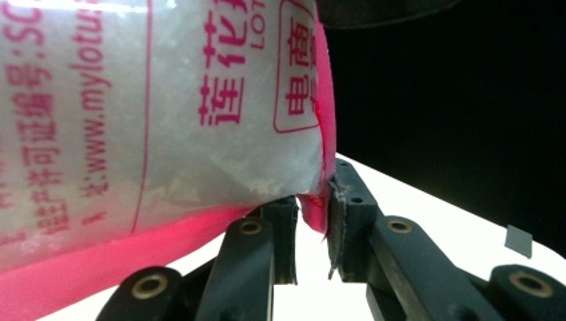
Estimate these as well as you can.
The z-distance from the camera to pixel x=298, y=36 is 0.064 m.
The camera is separated from the bag at x=166, y=113 by 0.055 m.
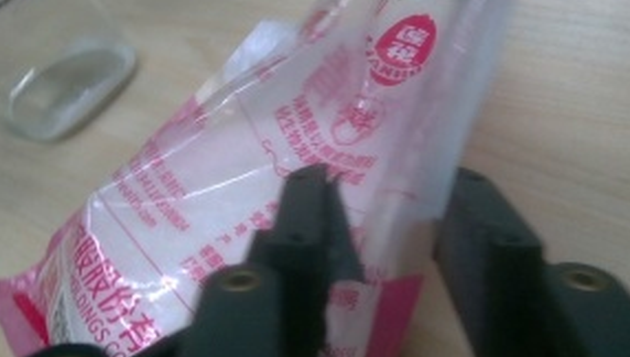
The z-distance from the camera to pixel x=212, y=38 is 0.267 m.
The camera is separated from pixel x=562, y=325 by 0.060 m.
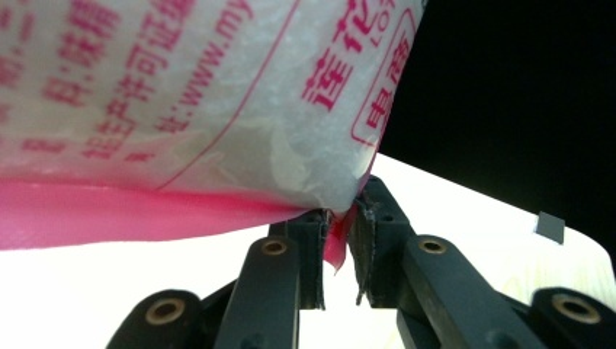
The z-distance from the camera to pixel x=108, y=313 is 0.158 m.
The camera is separated from pixel x=417, y=215 by 0.269 m.
